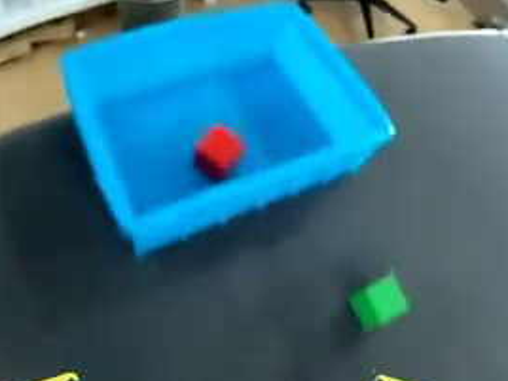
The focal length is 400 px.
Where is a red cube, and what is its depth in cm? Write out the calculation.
Position in the image: (218, 150)
Endpoints: (200, 170), (235, 135)
Size in pixels = √((235 − 200)² + (170 − 135)²) = 49 px
True size ≈ 4.0 cm
Distance = focal length × true size / size in pixels = 400 × 4.0 / 49 = 32.7 cm
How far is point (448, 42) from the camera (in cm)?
48.8
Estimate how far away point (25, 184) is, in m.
0.31
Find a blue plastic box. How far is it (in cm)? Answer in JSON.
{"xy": [256, 72], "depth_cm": 38.5}
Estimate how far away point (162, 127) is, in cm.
34.5
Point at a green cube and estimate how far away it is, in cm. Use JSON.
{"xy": [380, 302], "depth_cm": 29.1}
